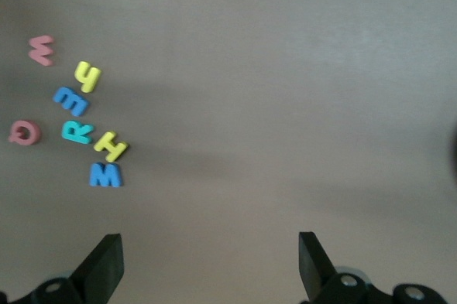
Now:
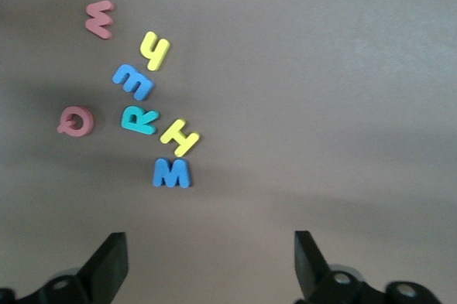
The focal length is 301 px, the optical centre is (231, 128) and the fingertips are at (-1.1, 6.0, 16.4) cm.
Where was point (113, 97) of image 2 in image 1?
[54, 113]
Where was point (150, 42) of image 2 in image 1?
[83, 69]
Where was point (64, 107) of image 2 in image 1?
[13, 120]
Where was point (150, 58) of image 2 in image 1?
[83, 82]
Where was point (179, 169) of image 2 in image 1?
[111, 172]
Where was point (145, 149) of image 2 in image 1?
[82, 155]
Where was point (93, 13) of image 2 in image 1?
[35, 45]
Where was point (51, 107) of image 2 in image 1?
[2, 121]
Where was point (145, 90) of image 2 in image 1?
[80, 107]
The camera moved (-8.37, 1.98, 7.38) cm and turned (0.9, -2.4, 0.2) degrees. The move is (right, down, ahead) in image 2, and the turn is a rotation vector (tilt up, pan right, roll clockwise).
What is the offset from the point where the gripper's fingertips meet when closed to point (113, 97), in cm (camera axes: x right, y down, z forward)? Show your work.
In image 1: (54, 113)
Lens distortion: small
Without the rotation = (54, 113) rotated by (-0.9, 2.4, -0.2) degrees = (71, 119)
Shift in x = 71 - 113 = -42 px
Pixels from centre = 71 - 231 = -160 px
Depth = (focal length × move right - pixels from centre × move ahead) / shift = (301 × (-8.37) - (-160) × 7.38) / (-42) = (-2519.37 - (-1180.8)) / (-42) = -1338.57 / (-42) = 31.9 cm
Right of the camera = (x - centre x) × depth / focal length = (113 - 231) × 31.9 / 301 = -12.5 cm
Down from the camera = (y - centre y) × depth / focal length = (97 - 128) × 31.9 / 301 = -3.3 cm
Offset = (right, down, depth) - fingertips = (-12.5, -3.3, 31.9) - (-1.1, 6.0, 16.4) = (-11.4, -9.3, 15.5) cm
Between the fingers? no
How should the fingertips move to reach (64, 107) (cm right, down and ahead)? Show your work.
In image 1: (13, 120)
Lens distortion: small, but the shift is too small to rely on once the turn is undone
Depth ≈ 31.6 cm
Right of the camera ≈ -17.7 cm
Down from the camera ≈ -2.2 cm
Offset = (right, down, depth) - fingertips = (-17.7, -2.2, 31.6) - (-1.1, 6.0, 16.4) = (-16.6, -8.2, 15.2) cm
Between the fingers? no
